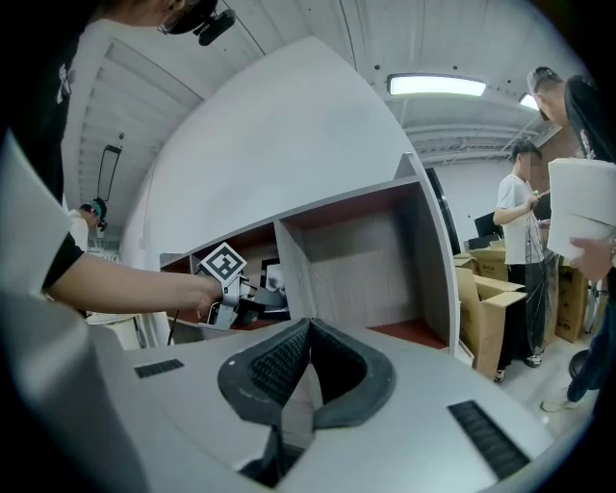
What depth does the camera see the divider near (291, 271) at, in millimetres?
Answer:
257 mm
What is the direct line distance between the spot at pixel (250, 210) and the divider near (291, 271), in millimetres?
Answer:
300 mm
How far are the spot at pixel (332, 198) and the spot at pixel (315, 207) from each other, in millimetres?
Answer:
33 mm
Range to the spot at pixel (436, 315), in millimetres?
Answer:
198 mm
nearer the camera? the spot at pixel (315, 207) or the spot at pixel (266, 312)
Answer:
The spot at pixel (315, 207)
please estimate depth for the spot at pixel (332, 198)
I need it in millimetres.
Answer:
237 mm
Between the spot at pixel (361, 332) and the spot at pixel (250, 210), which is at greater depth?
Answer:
The spot at pixel (250, 210)
